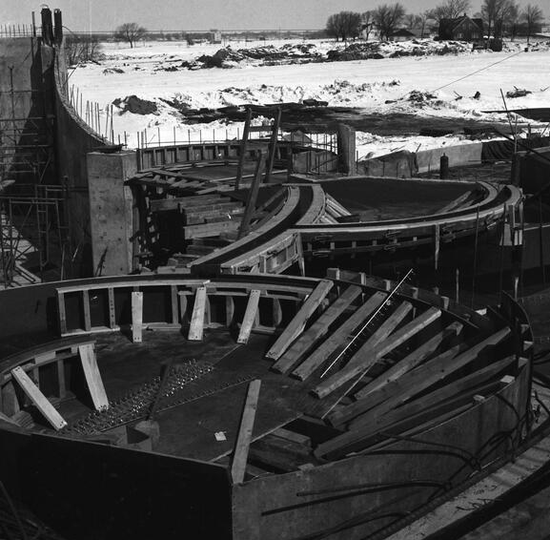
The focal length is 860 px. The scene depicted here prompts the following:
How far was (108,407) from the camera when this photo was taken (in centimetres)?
1458

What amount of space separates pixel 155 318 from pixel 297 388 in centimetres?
436

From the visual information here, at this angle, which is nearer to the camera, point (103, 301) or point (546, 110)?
point (103, 301)

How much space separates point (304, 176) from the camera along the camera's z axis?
108 feet

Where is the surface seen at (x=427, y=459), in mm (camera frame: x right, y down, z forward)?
(1968, 2441, 11098)

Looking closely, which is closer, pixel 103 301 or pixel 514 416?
pixel 514 416

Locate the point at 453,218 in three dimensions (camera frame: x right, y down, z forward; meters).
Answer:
(5.13, -1.47, 24.57)

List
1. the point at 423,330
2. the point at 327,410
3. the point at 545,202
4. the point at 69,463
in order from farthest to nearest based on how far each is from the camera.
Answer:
the point at 545,202
the point at 423,330
the point at 327,410
the point at 69,463

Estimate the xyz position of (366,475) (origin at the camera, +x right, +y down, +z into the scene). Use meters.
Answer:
(1.12, 2.52, 10.56)

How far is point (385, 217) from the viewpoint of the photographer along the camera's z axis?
2662 cm

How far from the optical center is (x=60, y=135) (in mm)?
39528

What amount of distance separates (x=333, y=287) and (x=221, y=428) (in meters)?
4.79

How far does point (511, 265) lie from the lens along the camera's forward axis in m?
25.9

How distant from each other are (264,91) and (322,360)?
66.4m

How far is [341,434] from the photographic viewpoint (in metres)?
12.2

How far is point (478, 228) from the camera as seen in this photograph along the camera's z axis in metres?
24.9

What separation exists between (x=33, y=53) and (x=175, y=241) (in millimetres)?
16345

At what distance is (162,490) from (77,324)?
789cm

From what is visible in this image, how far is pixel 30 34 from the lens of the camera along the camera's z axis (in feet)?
149

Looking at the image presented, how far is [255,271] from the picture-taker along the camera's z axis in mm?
19123

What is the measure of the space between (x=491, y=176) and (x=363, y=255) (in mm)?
17931

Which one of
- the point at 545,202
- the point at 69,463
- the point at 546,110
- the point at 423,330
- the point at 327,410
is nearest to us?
the point at 69,463
